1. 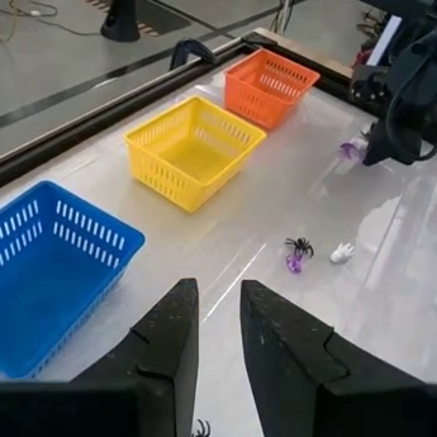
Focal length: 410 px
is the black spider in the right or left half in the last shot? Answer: right
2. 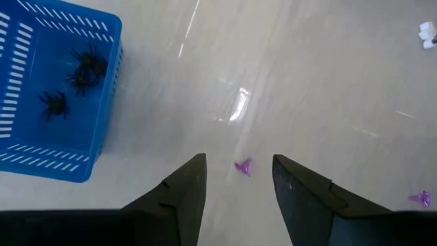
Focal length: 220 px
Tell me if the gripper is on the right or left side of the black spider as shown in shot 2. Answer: right
